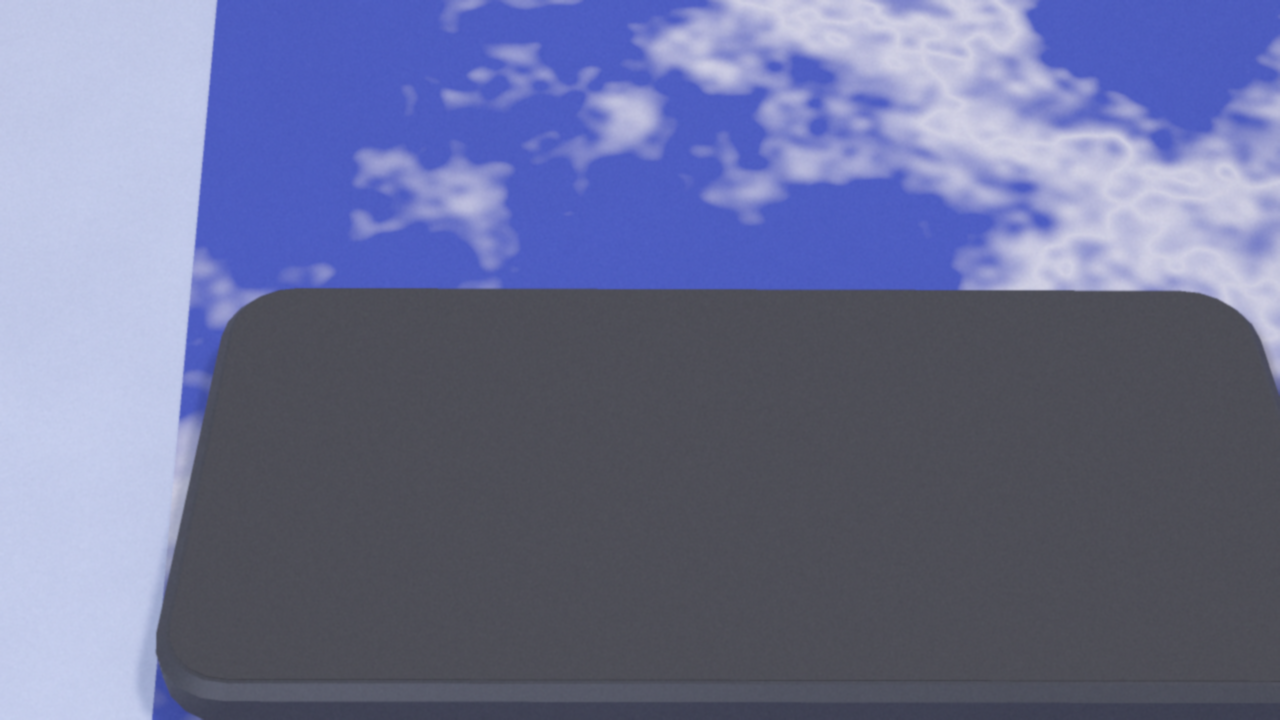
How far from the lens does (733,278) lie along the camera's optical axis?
0.924ft

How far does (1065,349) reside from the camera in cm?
26.0

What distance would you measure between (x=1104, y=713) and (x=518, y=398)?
0.086 meters

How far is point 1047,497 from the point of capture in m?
0.241

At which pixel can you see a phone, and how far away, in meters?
[731,508], 0.239 meters

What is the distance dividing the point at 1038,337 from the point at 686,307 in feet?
0.163

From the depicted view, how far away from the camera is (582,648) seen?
224 mm

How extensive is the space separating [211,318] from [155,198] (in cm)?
3.0

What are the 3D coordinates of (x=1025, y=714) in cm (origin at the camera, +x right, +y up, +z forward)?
(4.6, -4.2, 22.3)

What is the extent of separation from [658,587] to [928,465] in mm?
41

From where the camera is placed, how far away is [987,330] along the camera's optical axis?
26.2 cm

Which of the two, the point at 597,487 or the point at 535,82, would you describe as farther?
the point at 535,82

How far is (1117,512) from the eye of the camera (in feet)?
0.785

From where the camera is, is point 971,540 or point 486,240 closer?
point 971,540

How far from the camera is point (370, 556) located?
233 mm

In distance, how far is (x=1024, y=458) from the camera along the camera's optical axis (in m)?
0.246

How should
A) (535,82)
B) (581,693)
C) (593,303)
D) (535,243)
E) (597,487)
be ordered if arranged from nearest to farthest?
(581,693) < (597,487) < (593,303) < (535,243) < (535,82)

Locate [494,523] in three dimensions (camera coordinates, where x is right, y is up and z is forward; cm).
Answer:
(-1.9, -2.1, 23.7)
